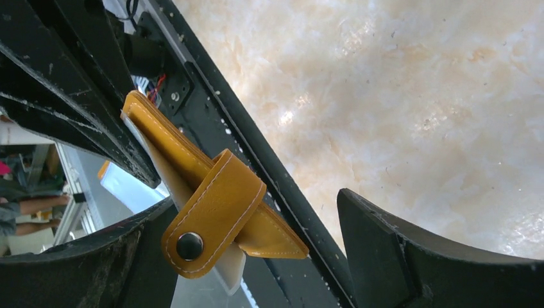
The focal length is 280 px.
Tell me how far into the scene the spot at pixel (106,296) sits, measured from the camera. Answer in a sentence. Measured from the camera, the spot at pixel (106,296) is 6.9 centimetres away.
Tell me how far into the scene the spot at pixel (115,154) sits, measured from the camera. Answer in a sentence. Measured from the camera, the spot at pixel (115,154) is 13.7 centimetres away.
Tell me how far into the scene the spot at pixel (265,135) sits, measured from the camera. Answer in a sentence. Measured from the camera, the spot at pixel (265,135) is 35.2 centimetres away.
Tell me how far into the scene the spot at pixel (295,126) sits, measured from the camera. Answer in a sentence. Measured from the camera, the spot at pixel (295,126) is 32.5 centimetres away.
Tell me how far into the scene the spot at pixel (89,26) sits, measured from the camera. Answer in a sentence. Measured from the camera, the spot at pixel (89,26) is 11.1 centimetres away.
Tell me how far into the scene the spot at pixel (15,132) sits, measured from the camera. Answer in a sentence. Measured from the camera, the spot at pixel (15,132) is 74.4 centimetres away.
